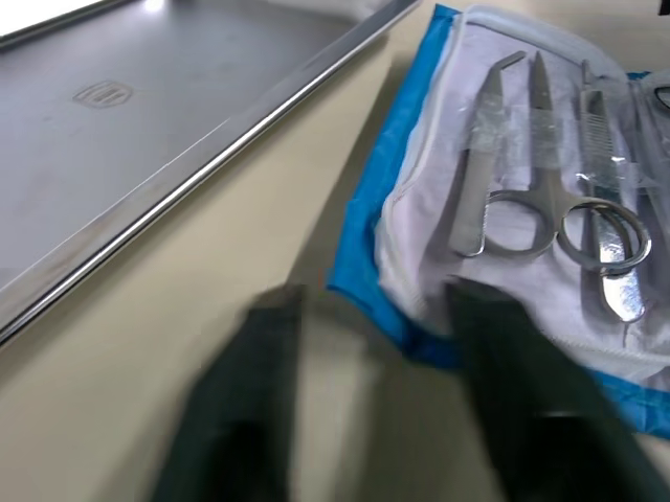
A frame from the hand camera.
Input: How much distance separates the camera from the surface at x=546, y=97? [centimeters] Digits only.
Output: 15.0
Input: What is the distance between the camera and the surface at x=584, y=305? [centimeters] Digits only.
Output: 10.2
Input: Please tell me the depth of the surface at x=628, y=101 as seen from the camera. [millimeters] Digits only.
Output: 156
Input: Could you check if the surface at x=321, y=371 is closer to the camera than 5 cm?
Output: No.
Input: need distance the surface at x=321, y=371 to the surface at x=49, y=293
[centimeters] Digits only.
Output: 6.4
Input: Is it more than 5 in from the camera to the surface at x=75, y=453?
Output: No.
